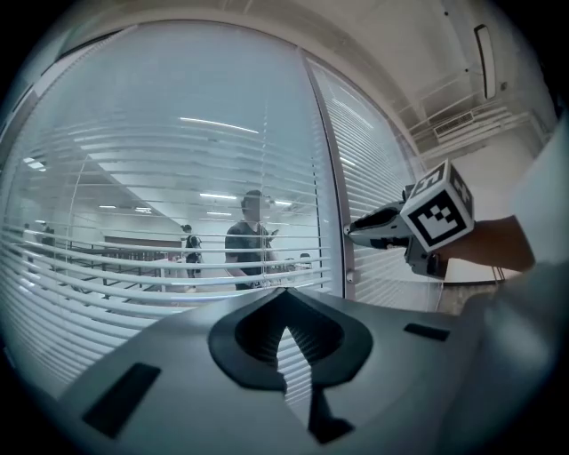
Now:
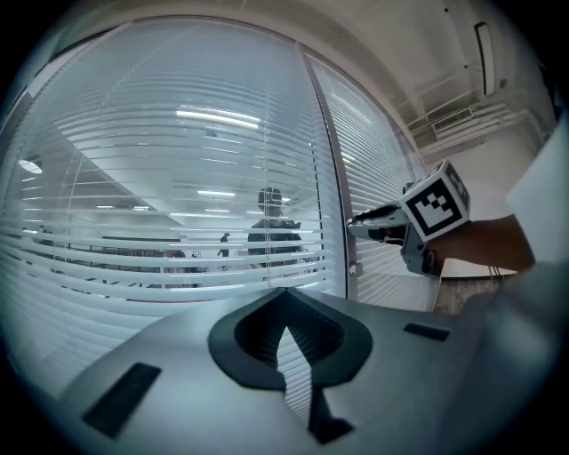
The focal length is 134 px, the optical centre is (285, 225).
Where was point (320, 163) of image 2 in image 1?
[319, 168]
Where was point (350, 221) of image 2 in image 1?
[348, 228]
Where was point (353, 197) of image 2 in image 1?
[352, 203]
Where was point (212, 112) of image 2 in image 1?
[214, 117]
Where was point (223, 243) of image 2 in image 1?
moved
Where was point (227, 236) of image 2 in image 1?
moved
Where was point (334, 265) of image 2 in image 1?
[331, 270]
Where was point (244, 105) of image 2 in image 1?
[245, 110]
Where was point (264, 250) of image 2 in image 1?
moved
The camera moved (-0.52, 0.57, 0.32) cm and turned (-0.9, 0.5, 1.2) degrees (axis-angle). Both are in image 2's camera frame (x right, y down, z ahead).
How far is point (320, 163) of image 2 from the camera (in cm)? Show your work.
Match in image 1: (319, 168)
Lens distortion: small
With the camera's turn undone = (319, 168) rotated by (0.9, -0.5, -1.2) degrees = (317, 165)
Parallax in x = 317 − 320 = -3 px, too small to triangulate
Depth by eye ≈ 27.0 cm
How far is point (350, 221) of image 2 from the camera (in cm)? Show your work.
Match in image 1: (348, 228)
Lens distortion: small
With the camera's turn undone = (348, 228) rotated by (0.9, -0.5, -1.2) degrees = (347, 225)
Parallax in y = 225 − 221 = 4 px, too small to triangulate
Depth by eye ≈ 25.3 cm
